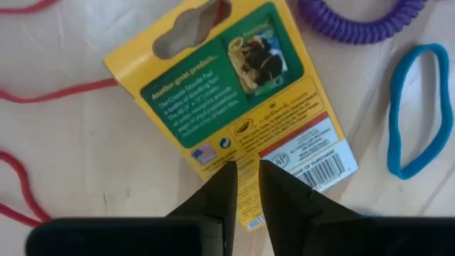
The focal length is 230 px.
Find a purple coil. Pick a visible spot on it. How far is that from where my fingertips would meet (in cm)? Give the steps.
Where the fingertips would meet: pixel (250, 170), depth ≈ 11.0 cm
Purple coil: pixel (346, 31), depth ≈ 10.4 cm
Ahead = object depth - fingertip depth = 10.4 - 11.0 = -0.6 cm
Right of the fingertips ≈ 4.4 cm
Down from the fingertips ≈ -6.4 cm
Distance = sqrt(ahead^2 + right^2 + down^2) = sqrt((-0.6)^2 + 4.4^2 + (-6.4)^2) = 7.8 cm
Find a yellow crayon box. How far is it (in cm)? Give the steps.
Location: (231, 96)
Opposite edges: (180, 150), (309, 57)
Apparent span = sqrt((309 - 180)^2 + (150 - 57)^2) = 159 px
Actual span ≈ 6.4 cm
Depth = focal length * actual span / apparent span = 230 * 6.4 / 159 = 9.3 cm
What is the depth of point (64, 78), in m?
0.099
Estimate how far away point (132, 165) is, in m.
0.120
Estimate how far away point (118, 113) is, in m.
0.108
